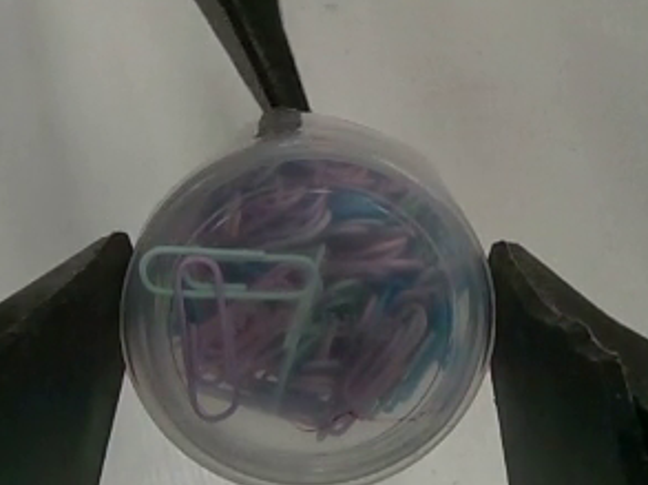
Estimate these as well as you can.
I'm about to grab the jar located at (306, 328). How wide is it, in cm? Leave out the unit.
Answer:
6.0
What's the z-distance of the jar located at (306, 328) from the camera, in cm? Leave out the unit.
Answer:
14.1
